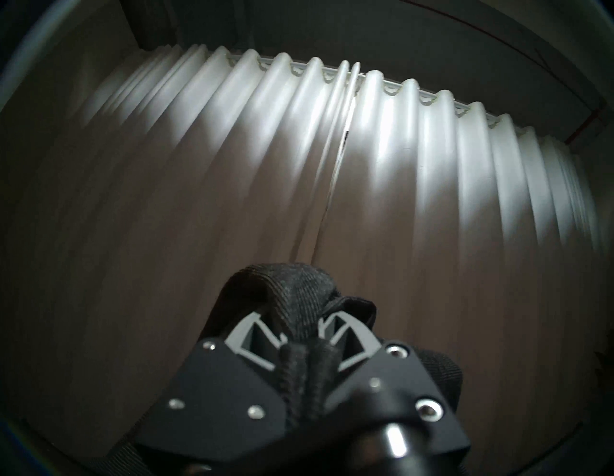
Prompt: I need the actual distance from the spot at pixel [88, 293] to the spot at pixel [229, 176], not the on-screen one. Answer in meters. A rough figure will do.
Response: 0.77 meters

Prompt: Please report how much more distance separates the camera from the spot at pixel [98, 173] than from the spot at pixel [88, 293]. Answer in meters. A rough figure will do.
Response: 0.21 meters

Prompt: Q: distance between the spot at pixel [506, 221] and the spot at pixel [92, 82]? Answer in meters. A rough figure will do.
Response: 2.72 meters

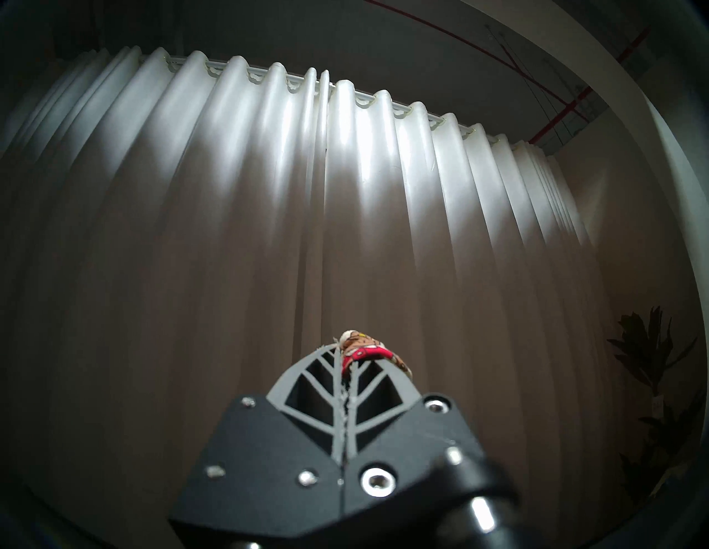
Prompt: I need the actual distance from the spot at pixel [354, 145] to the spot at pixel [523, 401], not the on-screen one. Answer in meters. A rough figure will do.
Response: 1.37 meters

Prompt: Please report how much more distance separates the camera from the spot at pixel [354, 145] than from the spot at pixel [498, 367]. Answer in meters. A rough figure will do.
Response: 0.24 meters

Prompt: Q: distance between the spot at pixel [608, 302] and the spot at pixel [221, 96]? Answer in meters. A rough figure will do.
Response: 2.45 meters

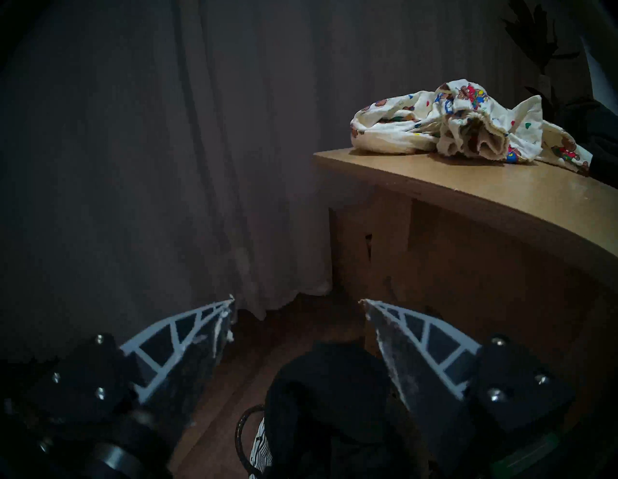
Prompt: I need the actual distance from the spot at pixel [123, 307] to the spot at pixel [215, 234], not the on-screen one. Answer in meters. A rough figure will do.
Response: 0.48 meters

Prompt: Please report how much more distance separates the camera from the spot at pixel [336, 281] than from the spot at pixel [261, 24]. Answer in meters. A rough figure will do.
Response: 0.51 meters

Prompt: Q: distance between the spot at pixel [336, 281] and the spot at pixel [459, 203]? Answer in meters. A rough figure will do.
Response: 1.07 meters

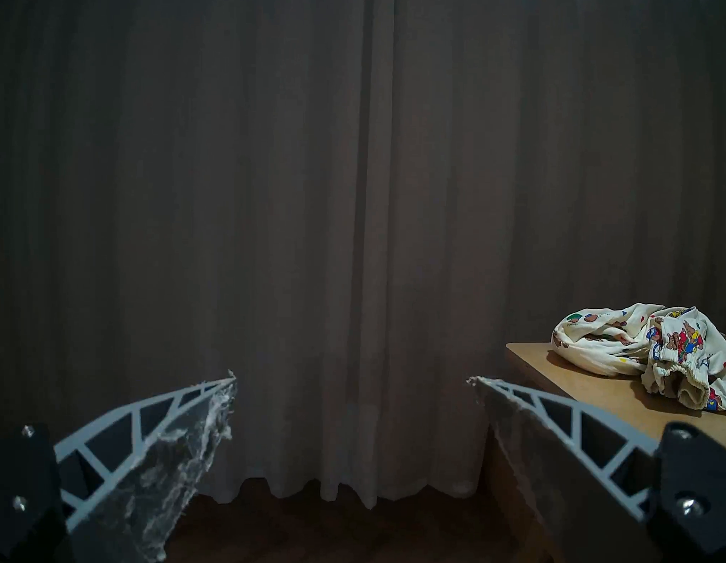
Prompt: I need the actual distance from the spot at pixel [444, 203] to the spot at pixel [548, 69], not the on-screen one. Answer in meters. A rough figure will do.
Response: 0.54 meters

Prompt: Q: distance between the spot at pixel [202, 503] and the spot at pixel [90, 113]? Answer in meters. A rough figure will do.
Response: 1.27 meters

